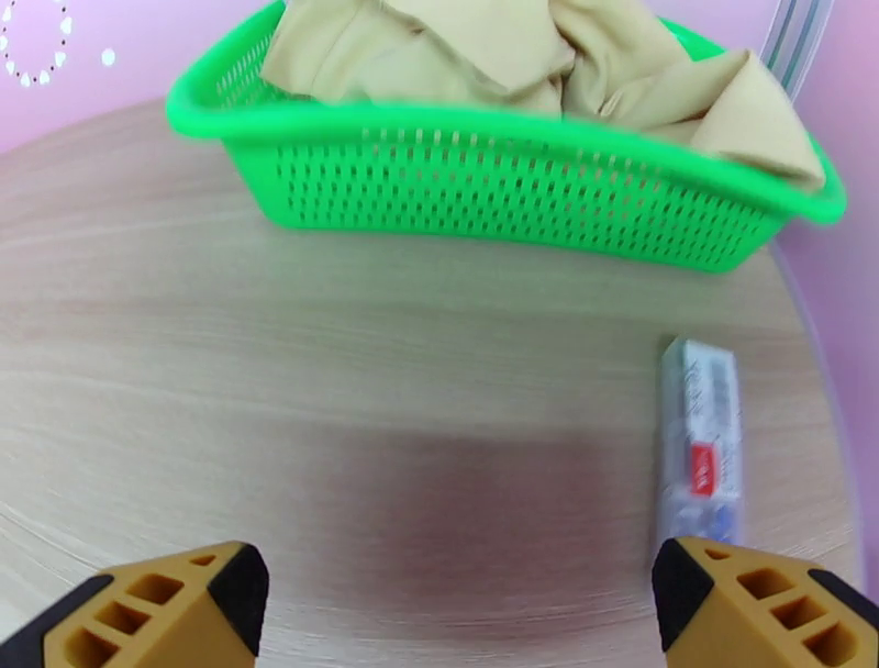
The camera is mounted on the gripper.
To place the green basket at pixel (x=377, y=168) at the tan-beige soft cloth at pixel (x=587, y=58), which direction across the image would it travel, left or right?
right
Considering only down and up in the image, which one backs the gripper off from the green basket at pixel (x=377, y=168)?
down
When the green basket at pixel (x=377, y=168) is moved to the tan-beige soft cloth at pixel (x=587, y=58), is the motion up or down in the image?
up
